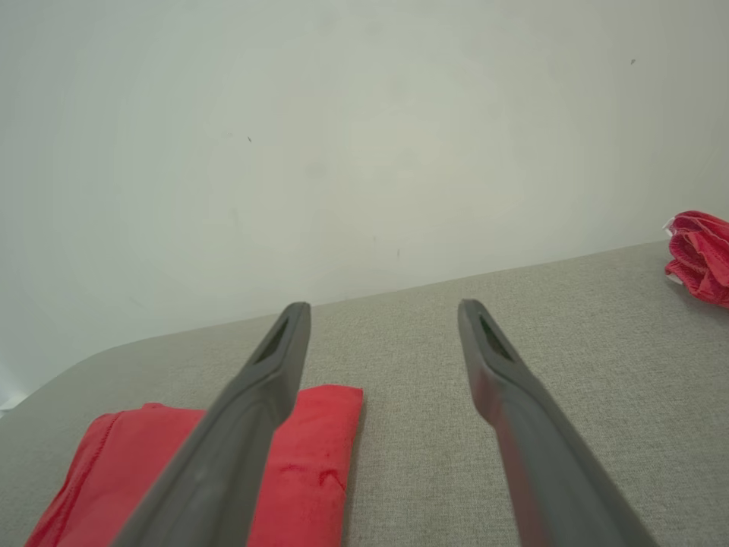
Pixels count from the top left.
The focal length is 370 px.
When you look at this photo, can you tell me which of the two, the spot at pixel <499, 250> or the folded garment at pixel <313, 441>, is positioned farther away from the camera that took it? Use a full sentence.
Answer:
Between the folded garment at pixel <313, 441> and the spot at pixel <499, 250>, the one that lies farther from the camera is the spot at pixel <499, 250>.
